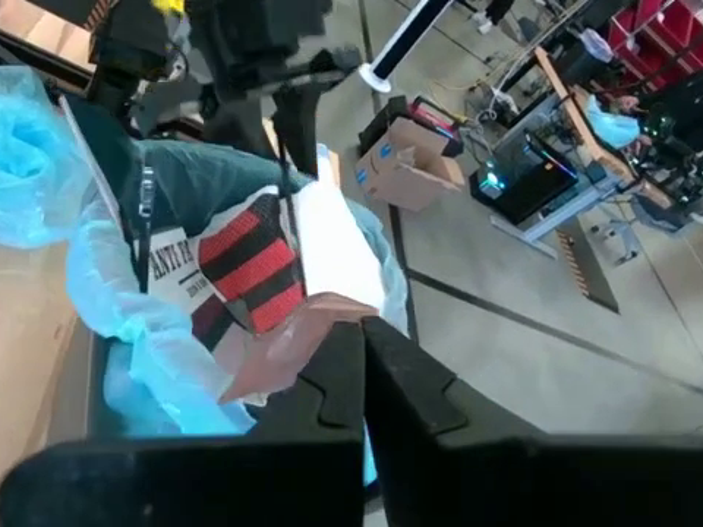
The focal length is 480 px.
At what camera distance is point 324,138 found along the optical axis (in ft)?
8.82

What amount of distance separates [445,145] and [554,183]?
1166mm

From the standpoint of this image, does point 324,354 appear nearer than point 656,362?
Yes

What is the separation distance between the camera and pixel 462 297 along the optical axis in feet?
8.88

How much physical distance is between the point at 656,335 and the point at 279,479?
4737 millimetres

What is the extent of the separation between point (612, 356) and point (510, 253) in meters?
1.00

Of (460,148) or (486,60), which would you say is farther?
(486,60)

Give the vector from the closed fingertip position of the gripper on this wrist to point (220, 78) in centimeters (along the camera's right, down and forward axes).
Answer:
(-9.7, -15.0, 22.1)

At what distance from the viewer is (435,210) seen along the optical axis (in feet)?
10.16

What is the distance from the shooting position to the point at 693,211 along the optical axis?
3567 mm

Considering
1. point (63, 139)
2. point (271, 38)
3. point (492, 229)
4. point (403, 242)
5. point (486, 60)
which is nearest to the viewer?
point (271, 38)

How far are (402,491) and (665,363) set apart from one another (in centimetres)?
452.4

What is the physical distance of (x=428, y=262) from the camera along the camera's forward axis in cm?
270.0

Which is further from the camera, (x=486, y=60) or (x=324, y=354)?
(x=486, y=60)

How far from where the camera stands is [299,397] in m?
0.07

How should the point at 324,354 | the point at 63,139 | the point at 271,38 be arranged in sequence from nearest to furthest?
1. the point at 324,354
2. the point at 271,38
3. the point at 63,139

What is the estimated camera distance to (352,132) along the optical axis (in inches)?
114.27

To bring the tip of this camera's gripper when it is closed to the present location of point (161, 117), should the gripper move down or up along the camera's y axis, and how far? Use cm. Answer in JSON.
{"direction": "up", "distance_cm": 11.9}

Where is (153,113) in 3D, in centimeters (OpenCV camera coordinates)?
(-13.7, -10.4, 31.7)

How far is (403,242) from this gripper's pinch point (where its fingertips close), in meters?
2.57

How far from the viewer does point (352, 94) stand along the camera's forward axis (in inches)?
124.19

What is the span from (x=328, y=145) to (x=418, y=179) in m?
0.54

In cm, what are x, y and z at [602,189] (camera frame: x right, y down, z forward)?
(165.9, -49.2, 323.2)

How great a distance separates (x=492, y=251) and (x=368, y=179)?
1.11 m

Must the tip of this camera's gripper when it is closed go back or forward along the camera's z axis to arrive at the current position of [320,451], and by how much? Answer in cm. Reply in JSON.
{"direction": "back", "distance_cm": 7.4}

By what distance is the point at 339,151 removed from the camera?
8.911 ft

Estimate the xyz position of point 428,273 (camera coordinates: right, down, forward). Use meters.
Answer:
(0.418, 0.051, 2.644)
